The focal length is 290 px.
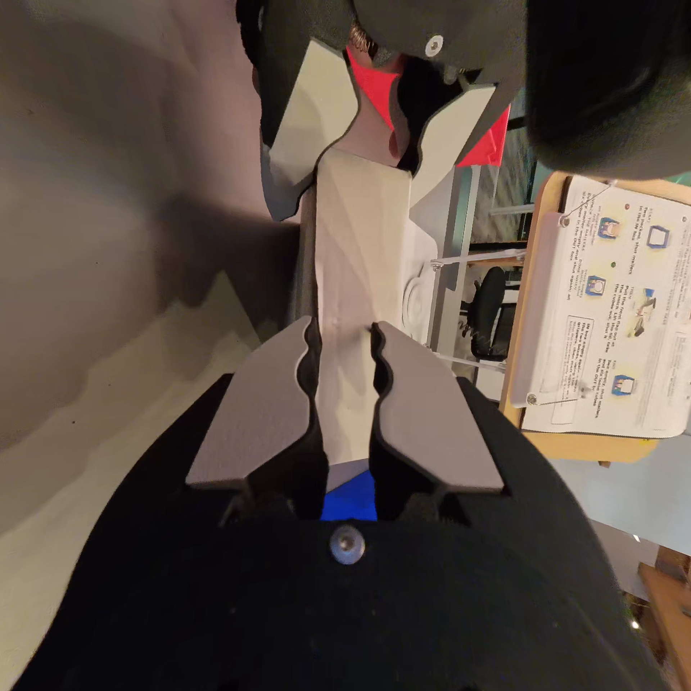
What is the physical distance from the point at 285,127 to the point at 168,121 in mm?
88

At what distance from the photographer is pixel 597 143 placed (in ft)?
0.144

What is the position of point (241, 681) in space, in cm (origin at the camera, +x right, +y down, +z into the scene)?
(-1.3, 4.2, 3.6)

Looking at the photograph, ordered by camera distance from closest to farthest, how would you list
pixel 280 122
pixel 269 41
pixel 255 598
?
1. pixel 255 598
2. pixel 269 41
3. pixel 280 122

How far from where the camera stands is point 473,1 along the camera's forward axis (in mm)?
89

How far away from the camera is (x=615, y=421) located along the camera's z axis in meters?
0.360

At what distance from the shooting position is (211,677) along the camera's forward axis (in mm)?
37

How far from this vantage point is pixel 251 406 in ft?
0.263

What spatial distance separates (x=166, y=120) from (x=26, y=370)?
14.0 cm

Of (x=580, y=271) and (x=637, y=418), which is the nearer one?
(x=580, y=271)

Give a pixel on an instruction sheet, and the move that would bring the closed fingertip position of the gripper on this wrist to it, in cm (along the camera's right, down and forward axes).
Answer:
(613, 317), offset (31.5, -2.2, 19.8)

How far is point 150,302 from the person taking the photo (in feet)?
0.528

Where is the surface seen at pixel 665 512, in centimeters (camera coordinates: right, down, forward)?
(358.0, 187.1, 324.6)

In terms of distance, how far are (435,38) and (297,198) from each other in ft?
0.265

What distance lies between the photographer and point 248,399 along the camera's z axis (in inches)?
3.25

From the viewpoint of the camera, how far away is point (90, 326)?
0.463 feet

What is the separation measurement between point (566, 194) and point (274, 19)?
0.348m

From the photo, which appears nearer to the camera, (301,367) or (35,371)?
(301,367)
